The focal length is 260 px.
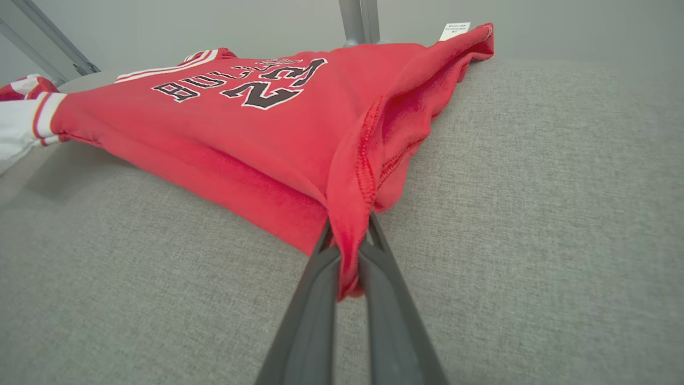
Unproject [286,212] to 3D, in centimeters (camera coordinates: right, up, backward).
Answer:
(-3.6, -1.3, -17.1)

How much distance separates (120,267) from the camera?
0.587 feet

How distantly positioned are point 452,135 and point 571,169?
3.04 inches

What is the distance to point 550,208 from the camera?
15.2cm

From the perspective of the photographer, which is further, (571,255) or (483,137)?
(483,137)

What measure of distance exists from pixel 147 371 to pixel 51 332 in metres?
0.090

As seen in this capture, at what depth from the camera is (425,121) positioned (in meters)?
0.195

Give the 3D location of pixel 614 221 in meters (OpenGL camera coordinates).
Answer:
(0.151, -0.016, -0.141)

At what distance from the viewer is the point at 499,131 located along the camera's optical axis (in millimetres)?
194

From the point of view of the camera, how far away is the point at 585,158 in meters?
0.169

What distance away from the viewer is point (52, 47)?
0.786 meters

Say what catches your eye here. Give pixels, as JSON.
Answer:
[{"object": "red cloth", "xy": [241, 133]}]

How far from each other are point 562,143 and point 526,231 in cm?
8.2

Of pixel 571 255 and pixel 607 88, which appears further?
pixel 607 88

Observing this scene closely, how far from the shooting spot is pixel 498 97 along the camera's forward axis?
21.9cm

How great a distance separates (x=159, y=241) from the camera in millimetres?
184

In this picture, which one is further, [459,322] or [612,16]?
[612,16]
